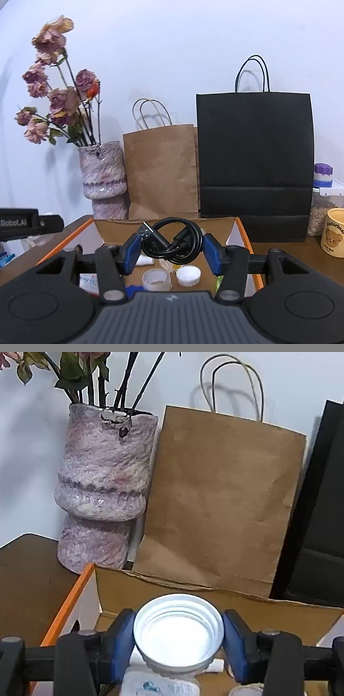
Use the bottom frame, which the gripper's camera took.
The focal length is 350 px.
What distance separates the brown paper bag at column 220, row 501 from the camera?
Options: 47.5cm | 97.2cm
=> 47.5cm
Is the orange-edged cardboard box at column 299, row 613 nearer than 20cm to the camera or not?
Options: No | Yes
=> No
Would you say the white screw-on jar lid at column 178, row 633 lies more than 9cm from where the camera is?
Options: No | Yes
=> Yes
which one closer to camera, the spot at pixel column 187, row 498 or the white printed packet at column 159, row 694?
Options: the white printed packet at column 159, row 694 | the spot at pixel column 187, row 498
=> the white printed packet at column 159, row 694
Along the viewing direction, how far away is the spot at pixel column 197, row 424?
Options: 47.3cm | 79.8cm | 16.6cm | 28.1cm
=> 47.3cm
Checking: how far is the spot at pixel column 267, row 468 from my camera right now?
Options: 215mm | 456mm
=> 456mm
